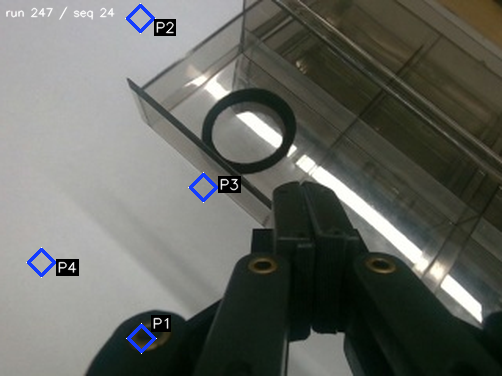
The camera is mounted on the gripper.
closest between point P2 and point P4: Point P4.
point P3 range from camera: 22.7 cm.
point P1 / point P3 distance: 17.4 cm.
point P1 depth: 5.6 cm.
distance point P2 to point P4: 19.6 cm.
